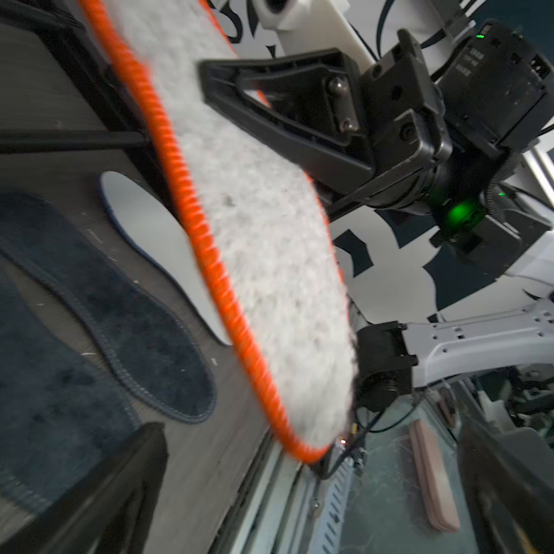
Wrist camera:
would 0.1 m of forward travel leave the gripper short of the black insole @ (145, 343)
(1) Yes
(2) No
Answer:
1
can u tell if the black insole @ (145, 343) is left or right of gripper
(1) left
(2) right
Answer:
1
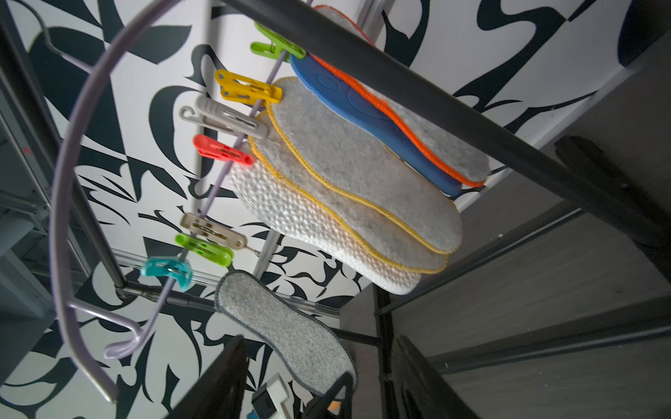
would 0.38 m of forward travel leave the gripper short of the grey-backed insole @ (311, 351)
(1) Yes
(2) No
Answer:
2
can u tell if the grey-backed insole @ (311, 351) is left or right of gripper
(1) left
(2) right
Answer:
1
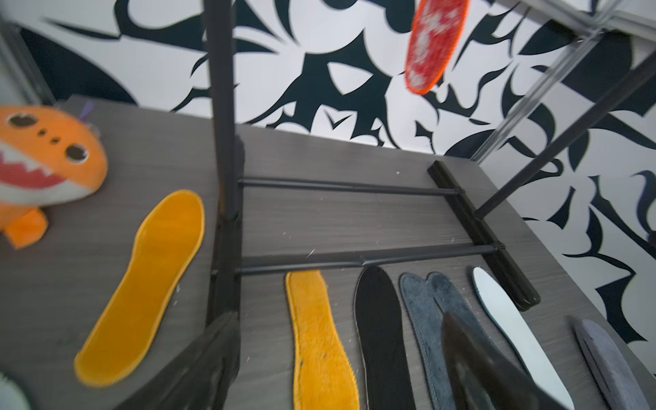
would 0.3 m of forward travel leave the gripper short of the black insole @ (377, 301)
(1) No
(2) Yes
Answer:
1
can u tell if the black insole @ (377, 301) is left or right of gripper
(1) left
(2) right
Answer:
2
